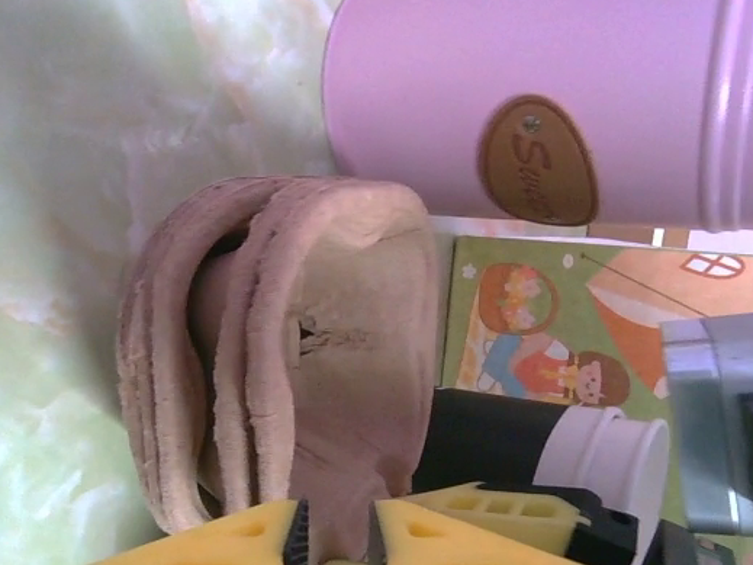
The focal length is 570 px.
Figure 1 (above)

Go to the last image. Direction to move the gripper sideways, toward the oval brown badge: right.
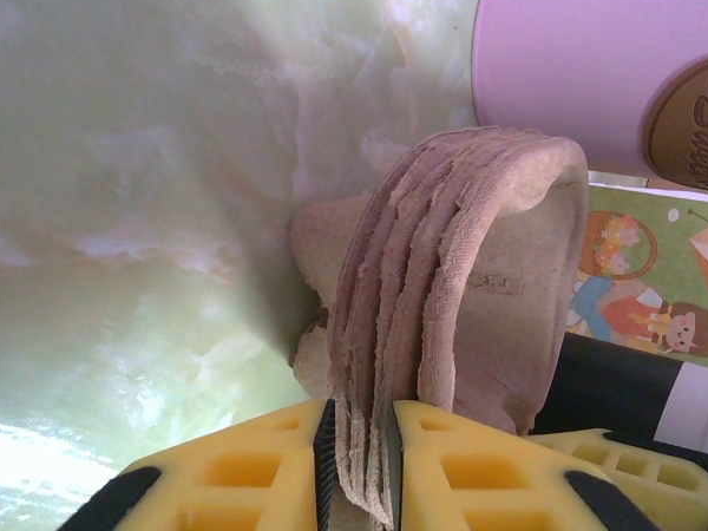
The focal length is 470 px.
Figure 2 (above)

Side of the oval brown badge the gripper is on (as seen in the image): left
